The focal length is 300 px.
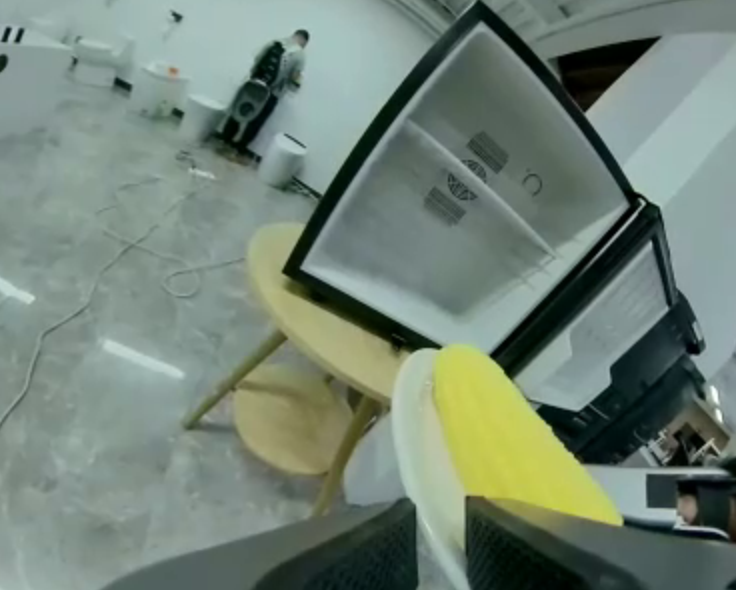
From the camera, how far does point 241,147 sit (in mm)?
3470

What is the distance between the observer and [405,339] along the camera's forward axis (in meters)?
0.529

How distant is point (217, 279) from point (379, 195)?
49.78 inches

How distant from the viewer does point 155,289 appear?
4.204 feet

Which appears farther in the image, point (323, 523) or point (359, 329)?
point (359, 329)

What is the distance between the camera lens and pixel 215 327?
4.308 ft

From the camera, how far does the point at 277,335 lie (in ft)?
2.321

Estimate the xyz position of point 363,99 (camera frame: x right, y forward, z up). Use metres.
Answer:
(-0.123, 3.149, 2.126)

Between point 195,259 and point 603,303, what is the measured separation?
70.92 inches

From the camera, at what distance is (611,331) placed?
551mm

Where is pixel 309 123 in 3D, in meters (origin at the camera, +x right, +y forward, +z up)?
(-0.694, 3.302, 1.904)

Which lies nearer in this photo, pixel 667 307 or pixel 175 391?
pixel 667 307

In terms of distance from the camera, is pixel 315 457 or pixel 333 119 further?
pixel 333 119

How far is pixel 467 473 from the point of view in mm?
105

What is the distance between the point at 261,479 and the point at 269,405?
0.298 m

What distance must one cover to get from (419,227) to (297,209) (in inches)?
106.95

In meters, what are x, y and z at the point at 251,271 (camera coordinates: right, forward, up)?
(-0.184, 0.486, 0.040)

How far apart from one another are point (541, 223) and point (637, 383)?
95.3 centimetres

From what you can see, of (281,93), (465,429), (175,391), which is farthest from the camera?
(281,93)

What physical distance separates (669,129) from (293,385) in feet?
4.284

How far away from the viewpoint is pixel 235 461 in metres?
0.876

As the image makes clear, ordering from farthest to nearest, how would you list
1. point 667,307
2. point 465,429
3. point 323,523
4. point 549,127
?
1. point 667,307
2. point 549,127
3. point 465,429
4. point 323,523

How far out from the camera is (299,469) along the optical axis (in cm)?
68.8
